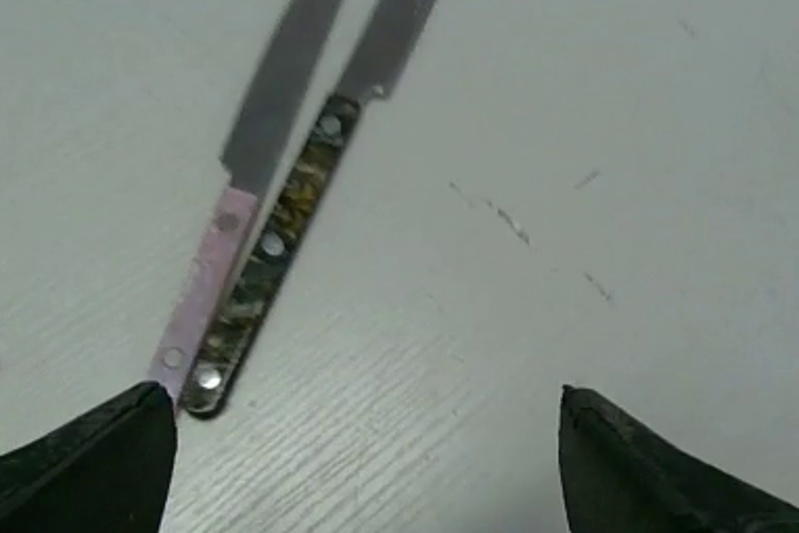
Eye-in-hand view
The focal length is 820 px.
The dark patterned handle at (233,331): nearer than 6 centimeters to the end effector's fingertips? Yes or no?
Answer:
No.
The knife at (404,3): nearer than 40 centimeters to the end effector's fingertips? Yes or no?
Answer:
Yes.
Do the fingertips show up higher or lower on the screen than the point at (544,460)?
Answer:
Higher.
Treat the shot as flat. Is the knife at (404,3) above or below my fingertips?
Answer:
Above.
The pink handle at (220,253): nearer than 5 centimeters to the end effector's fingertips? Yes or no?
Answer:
No.
